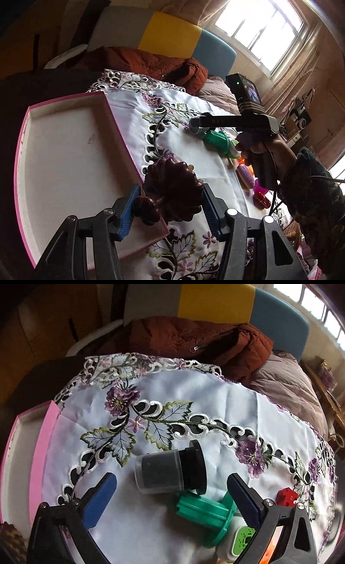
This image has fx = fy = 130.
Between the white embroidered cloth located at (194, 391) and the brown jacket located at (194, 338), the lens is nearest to the white embroidered cloth.
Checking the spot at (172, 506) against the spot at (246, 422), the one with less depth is the spot at (172, 506).
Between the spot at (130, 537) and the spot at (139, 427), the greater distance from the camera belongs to the spot at (139, 427).
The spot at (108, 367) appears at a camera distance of 234mm.
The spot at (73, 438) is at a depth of 167mm.
